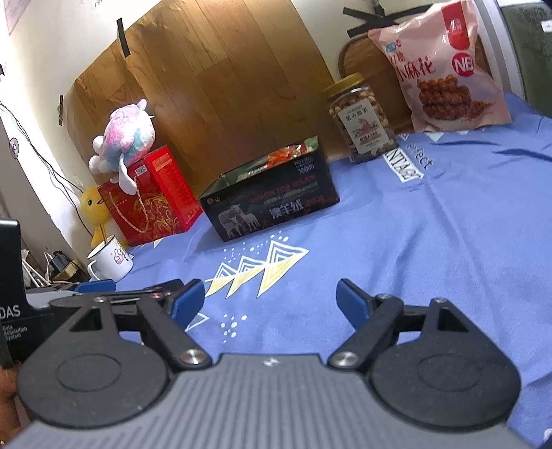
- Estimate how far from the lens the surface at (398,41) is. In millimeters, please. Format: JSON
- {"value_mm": 332}
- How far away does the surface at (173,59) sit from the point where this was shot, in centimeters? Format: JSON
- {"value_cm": 47.8}
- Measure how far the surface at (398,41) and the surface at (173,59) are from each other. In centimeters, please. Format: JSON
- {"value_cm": 47.6}
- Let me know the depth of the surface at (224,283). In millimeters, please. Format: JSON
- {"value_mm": 319}
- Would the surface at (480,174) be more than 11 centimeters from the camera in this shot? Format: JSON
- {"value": true}
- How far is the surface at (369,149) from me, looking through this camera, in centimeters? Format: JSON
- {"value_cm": 42.6}
